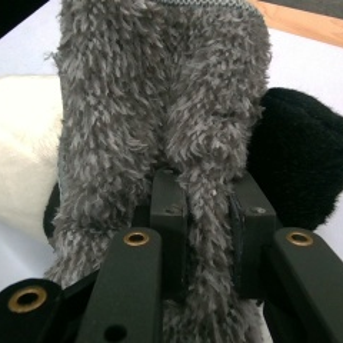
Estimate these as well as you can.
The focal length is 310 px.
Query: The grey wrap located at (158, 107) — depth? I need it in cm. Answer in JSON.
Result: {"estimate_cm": 9.7}
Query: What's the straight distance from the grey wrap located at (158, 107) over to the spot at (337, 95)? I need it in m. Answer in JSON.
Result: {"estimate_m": 0.251}
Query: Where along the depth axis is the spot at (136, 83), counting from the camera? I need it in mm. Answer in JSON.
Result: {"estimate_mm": 95}
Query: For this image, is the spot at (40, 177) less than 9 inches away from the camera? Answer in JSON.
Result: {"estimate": true}
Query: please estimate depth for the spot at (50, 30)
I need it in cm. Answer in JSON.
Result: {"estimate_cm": 44.4}
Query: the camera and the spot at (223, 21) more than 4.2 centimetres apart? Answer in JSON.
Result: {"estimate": true}
